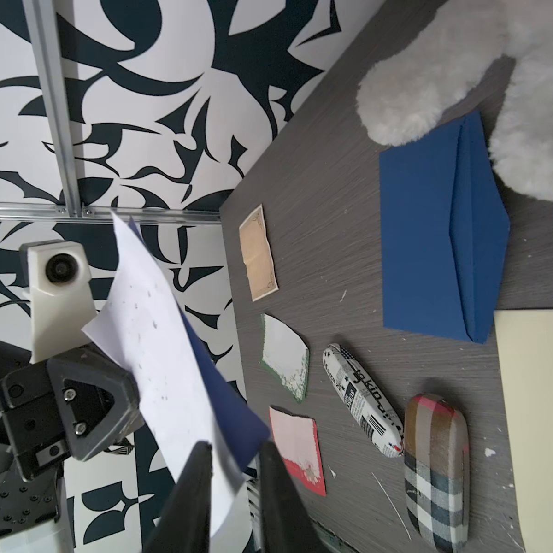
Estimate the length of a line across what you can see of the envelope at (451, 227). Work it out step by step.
True size ≈ 14.8 cm
Endpoints: (381, 229), (509, 226)
Size in the image = √((509 − 381)² + (229 − 226)²) = 128 px
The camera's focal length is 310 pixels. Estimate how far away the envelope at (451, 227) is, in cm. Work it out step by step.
Depth = focal length × true size ÷ size in the image = 310 × 14.8 ÷ 128 = 35.8 cm
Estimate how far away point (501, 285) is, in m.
0.30
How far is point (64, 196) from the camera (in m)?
0.72
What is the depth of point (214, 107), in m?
0.57
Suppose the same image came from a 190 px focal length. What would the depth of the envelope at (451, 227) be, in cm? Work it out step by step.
Depth = focal length × true size ÷ size in the image = 190 × 14.8 ÷ 128 = 22.0 cm
